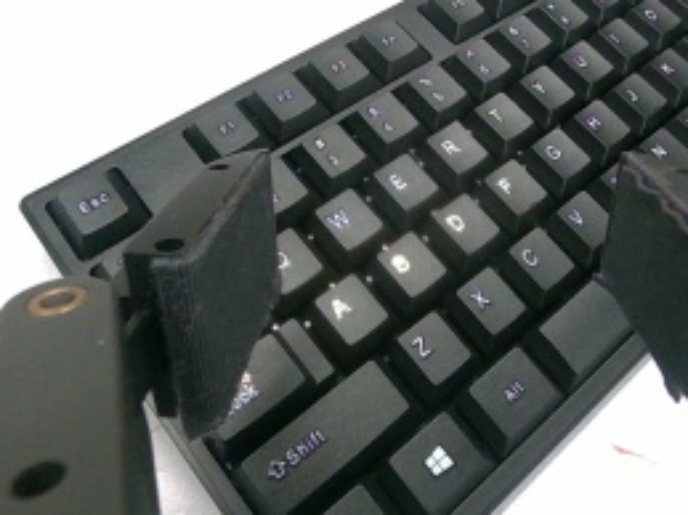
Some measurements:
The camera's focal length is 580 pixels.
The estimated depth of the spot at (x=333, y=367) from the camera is 135mm.
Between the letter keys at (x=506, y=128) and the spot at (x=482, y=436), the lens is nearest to the spot at (x=482, y=436).
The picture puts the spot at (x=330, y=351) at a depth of 136mm.
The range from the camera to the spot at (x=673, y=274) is 83mm.
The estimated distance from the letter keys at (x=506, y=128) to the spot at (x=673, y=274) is 86mm.
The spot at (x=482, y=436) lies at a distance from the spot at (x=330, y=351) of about 40mm.
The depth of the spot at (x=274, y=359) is 132mm.
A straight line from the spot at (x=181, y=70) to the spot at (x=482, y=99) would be 97mm long.
